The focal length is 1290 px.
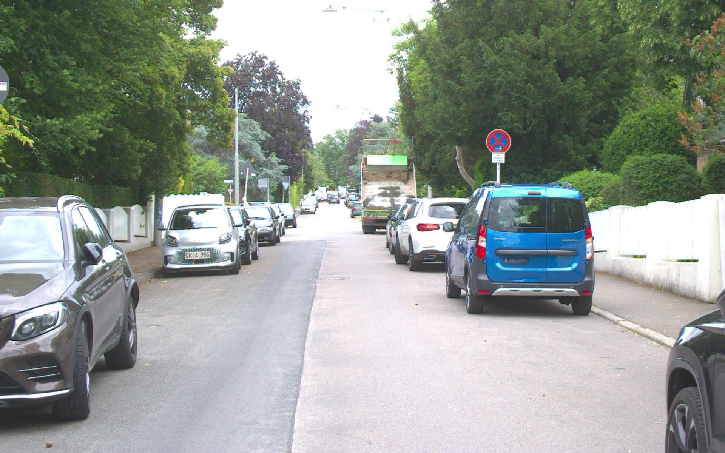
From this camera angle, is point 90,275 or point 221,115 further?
point 221,115

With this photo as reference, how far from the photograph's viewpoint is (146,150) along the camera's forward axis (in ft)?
112

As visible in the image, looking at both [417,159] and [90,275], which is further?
[417,159]

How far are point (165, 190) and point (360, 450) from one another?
34386 mm

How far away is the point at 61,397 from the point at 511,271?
9.41 m

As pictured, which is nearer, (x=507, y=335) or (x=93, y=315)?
(x=93, y=315)

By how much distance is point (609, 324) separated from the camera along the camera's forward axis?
16.9 meters

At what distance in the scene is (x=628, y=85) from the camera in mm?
44250

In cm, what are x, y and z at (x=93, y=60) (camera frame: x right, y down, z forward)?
(-502, -301, 2437)

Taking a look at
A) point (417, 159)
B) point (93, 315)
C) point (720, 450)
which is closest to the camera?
point (720, 450)

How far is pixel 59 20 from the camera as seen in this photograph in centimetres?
2361

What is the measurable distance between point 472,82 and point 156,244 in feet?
39.2

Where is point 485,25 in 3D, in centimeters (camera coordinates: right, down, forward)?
(420, -653, 4321)

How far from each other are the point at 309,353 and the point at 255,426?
14.4ft

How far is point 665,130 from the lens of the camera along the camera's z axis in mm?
38630

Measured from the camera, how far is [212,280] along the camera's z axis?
1062 inches

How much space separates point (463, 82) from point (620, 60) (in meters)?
5.29

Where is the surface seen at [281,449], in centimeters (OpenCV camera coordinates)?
(-49, 142, 813)

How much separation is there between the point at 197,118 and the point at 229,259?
9113 millimetres

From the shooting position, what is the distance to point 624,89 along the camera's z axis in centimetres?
4424

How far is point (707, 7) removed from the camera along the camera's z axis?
24.5 metres

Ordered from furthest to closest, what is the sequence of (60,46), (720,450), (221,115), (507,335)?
(221,115) > (60,46) > (507,335) > (720,450)

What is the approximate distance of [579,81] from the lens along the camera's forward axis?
41.4 meters
